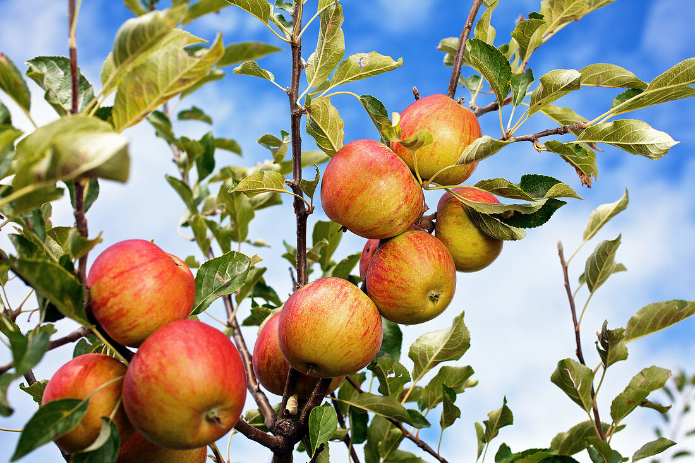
From where the picture was taken, the surface at (115, 331) is about 39.3 centimetres away.
Of the green leaf near (160, 78) and the surface at (470, 256), the one with the larger depth is the surface at (470, 256).
A straight line from the surface at (115, 331) to the apple cluster near (390, 247) would be 20.0 centimetres long.
The brown branch near (577, 334) sits deeper in the scene than the apple near (184, 385), by 23.3 centimetres.
